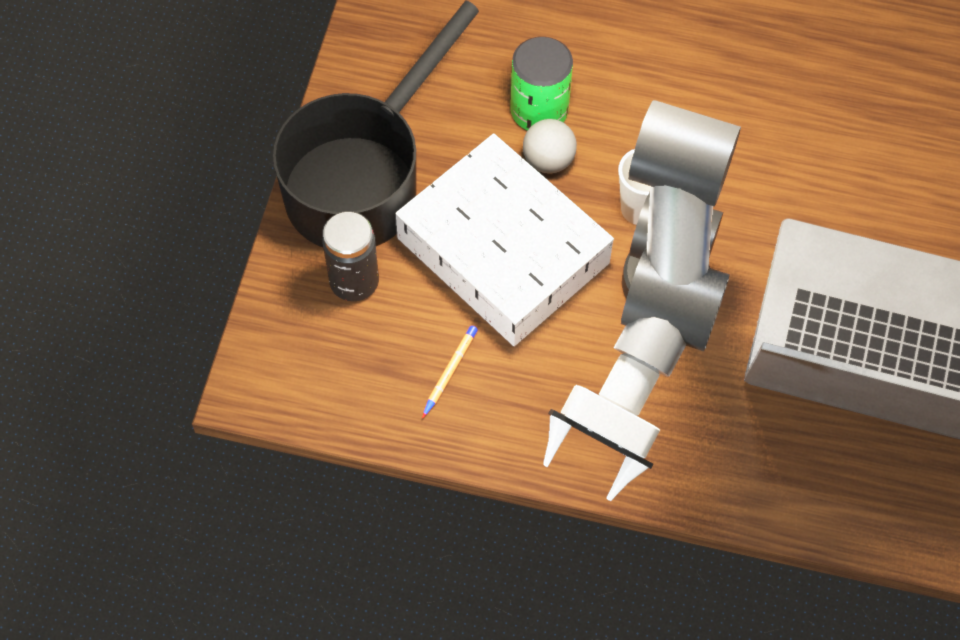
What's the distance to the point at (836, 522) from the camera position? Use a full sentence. The range from the camera to the point at (836, 522) is 1.80 m.
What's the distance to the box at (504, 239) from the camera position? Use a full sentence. The range from the camera to the box at (504, 239) is 1.89 m.
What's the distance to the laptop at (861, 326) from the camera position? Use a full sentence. The range from the camera to the laptop at (861, 326) is 1.90 m.
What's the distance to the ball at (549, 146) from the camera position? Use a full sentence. The range from the camera to the ball at (549, 146) is 1.95 m.
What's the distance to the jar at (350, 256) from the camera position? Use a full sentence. The range from the camera to the jar at (350, 256) is 1.83 m.
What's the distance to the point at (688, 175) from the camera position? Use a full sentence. The range from the camera to the point at (688, 175) is 1.49 m.
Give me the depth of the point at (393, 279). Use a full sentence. Measured from the camera, the point at (393, 279) is 1.94 m away.
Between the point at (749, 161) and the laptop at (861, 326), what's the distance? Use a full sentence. A string stretched from the point at (749, 161) to the laptop at (861, 326) would measure 0.26 m.
